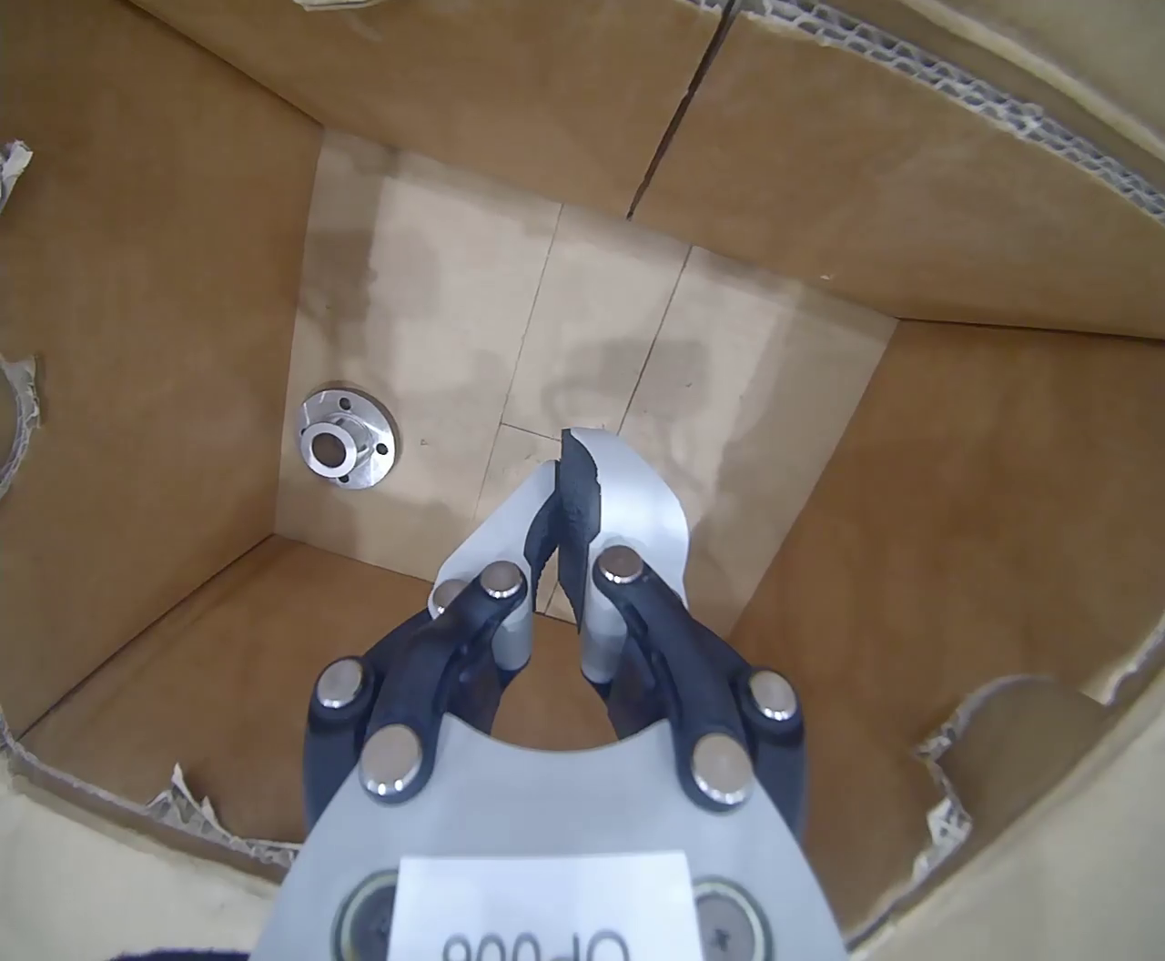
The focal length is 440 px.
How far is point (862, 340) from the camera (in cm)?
21.3
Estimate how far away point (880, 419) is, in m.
0.203
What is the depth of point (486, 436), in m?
0.239
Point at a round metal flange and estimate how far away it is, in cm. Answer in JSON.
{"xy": [346, 431], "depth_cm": 22.4}
